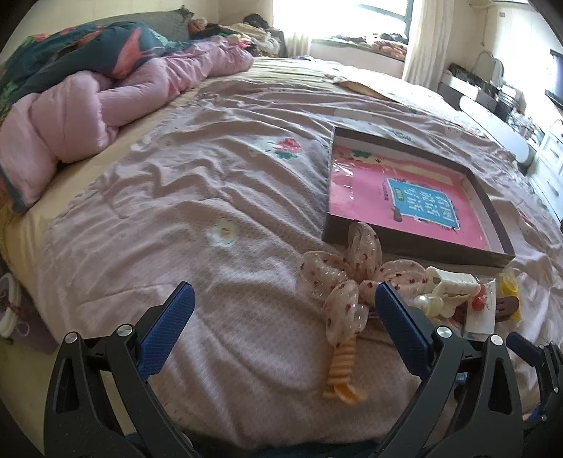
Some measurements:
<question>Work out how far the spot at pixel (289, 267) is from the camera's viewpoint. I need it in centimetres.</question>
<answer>About 19.9 centimetres from the camera.</answer>
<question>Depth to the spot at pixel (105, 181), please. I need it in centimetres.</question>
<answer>28.1 centimetres or so.</answer>
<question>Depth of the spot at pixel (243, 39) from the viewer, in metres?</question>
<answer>The spot at pixel (243, 39) sits about 1.413 metres away.</answer>
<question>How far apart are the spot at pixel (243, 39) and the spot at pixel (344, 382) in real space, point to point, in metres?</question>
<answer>My estimate is 2.246 metres.</answer>
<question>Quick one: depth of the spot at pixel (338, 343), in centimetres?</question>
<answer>Somewhere near 13.3 centimetres.</answer>
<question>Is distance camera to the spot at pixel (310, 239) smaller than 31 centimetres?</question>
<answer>yes</answer>
